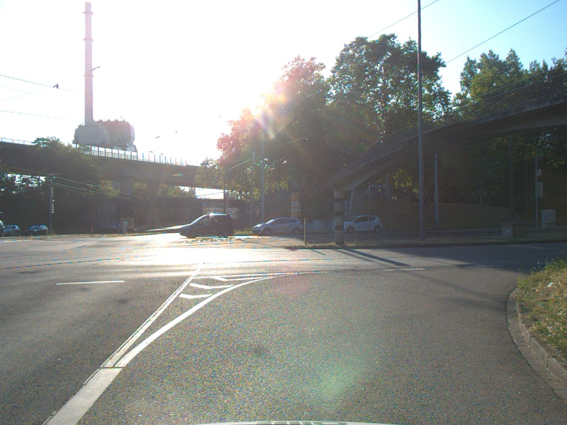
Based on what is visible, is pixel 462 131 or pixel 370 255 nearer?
pixel 370 255

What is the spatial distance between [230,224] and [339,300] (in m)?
33.6

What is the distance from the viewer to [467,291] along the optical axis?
39.1ft

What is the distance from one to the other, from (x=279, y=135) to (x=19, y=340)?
6444cm

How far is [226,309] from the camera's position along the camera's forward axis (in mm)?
9405

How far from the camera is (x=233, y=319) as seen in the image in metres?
8.54

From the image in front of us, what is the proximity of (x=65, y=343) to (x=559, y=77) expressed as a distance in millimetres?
24560

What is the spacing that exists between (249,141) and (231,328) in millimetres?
64774

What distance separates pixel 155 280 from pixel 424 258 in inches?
420

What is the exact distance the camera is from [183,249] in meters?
24.9

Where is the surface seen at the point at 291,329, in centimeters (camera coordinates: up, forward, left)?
(-151, 777, -11)

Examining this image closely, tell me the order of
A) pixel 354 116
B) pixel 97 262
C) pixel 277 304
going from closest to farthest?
pixel 277 304 → pixel 97 262 → pixel 354 116

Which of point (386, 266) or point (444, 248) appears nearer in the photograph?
point (386, 266)

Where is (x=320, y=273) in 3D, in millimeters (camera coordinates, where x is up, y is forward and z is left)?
(-1539, 15275, -975)

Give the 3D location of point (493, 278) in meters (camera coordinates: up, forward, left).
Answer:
(-1.59, 14.64, -5.31)

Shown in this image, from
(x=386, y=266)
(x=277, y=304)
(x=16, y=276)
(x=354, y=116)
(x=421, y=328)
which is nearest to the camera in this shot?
(x=421, y=328)

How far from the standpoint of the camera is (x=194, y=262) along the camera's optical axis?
18409mm

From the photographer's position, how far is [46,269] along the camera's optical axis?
16376 mm

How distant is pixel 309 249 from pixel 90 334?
17924 mm

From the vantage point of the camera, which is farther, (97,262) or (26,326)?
(97,262)

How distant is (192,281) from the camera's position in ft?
44.1

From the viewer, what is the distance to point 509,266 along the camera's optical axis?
1773cm

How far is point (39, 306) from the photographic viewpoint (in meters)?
9.85
